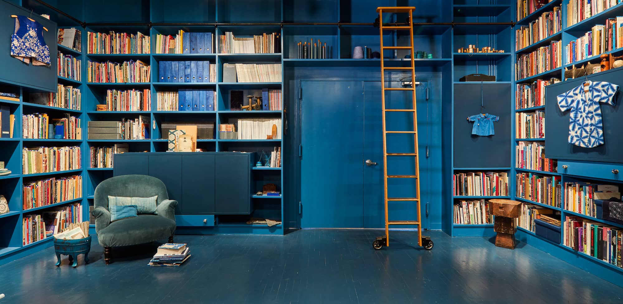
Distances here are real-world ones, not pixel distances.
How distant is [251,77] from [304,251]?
8.01 feet

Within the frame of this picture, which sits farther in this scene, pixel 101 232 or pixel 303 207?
pixel 303 207

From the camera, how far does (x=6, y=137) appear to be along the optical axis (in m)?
3.45

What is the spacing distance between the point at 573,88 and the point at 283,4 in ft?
12.2

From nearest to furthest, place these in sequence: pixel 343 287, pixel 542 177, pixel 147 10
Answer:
pixel 343 287 < pixel 542 177 < pixel 147 10

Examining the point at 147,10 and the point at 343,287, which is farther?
the point at 147,10

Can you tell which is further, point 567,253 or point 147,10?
point 147,10

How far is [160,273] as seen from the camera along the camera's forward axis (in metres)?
3.13

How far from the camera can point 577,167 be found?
10.6ft

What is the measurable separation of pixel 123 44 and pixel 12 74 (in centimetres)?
143

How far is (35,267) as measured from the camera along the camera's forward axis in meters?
3.29

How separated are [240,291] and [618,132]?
347 centimetres

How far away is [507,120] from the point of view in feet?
14.5

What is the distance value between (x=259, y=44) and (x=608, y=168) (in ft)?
13.4

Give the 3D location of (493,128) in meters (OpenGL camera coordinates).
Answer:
(2.43, 0.31, -4.41)

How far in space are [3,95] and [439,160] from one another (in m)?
5.27

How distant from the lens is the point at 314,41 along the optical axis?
4891 millimetres

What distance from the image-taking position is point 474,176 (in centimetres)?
450

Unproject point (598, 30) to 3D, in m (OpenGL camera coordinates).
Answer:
(2.76, 1.17, -3.19)

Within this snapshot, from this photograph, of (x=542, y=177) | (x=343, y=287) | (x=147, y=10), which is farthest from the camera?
(x=147, y=10)

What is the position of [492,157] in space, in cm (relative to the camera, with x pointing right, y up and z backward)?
(244, -8, -445)

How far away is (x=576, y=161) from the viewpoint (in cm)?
327

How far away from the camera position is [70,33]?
4.38 m
